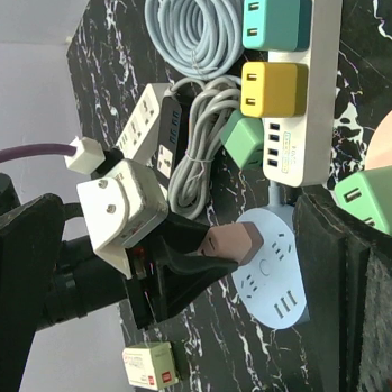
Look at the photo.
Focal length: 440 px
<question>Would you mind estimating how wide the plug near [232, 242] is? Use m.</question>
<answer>About 0.032 metres across.</answer>
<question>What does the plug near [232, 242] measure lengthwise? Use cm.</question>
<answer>I'd guess 5.0 centimetres.</answer>
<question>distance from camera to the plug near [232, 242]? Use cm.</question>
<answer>Maybe 38.2 centimetres.</answer>
